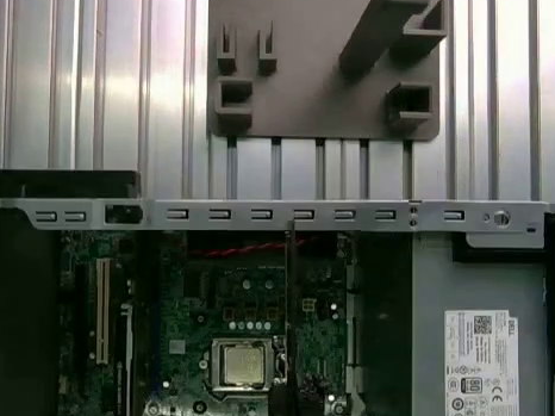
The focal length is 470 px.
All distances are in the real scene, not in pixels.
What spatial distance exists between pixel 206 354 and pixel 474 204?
249 millimetres

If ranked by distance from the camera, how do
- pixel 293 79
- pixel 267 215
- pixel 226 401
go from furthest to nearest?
pixel 293 79
pixel 226 401
pixel 267 215

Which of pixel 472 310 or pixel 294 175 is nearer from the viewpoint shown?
pixel 472 310

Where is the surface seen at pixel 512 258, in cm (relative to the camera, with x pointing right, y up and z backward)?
(13.0, -2.8, -26.3)

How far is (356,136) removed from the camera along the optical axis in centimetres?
42.4

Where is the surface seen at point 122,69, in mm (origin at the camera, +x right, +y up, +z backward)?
(-139, 123, -418)

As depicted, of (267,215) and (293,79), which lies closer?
(267,215)

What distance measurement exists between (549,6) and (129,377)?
0.486 metres

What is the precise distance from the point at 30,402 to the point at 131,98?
10.11 inches

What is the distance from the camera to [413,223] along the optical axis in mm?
257

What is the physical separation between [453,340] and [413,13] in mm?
202

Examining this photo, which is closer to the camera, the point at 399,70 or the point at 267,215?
the point at 267,215

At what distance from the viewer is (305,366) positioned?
1.316ft

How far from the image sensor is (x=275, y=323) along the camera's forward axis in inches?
15.84

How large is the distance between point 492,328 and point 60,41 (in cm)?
41.1

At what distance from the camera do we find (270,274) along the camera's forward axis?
1.327 feet

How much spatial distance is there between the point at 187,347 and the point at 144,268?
3.58 inches

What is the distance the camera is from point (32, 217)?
0.789 ft

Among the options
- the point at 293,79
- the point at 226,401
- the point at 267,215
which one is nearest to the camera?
the point at 267,215

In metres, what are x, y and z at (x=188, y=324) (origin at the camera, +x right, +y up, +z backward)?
(-0.075, -0.099, -0.397)

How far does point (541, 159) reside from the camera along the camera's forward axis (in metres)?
0.437

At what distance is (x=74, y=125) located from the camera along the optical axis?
0.413 m

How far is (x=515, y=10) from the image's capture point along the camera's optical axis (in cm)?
44.5
